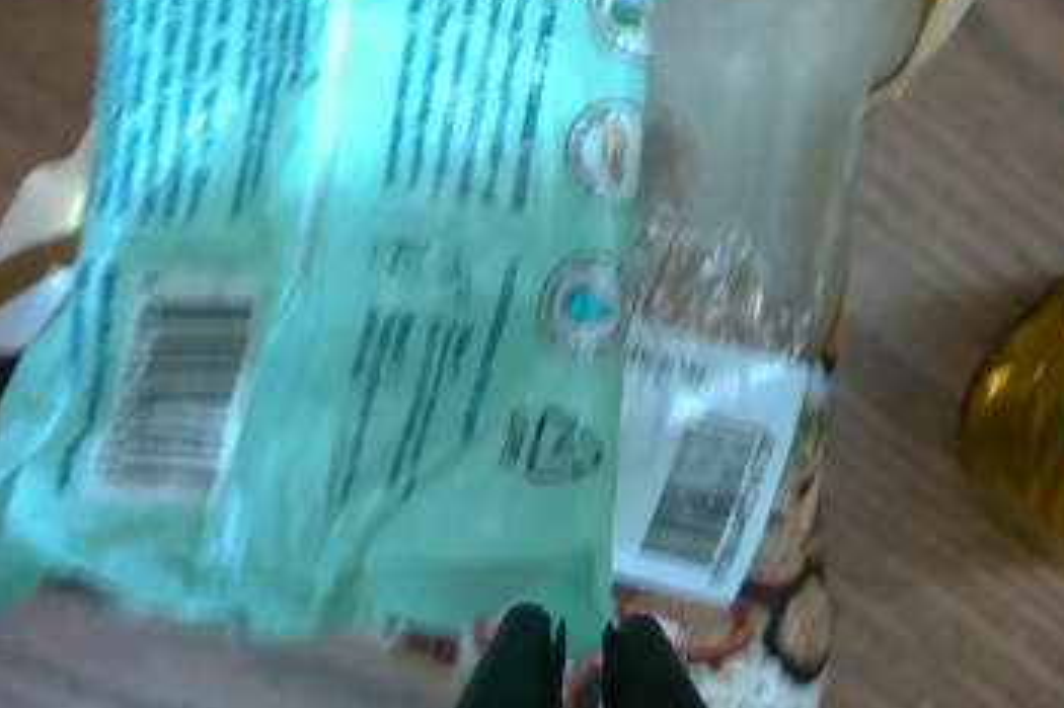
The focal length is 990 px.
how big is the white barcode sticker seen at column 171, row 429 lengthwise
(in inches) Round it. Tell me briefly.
Somewhere around 1 in.
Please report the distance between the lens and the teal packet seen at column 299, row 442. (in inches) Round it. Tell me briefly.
5 in, roughly.
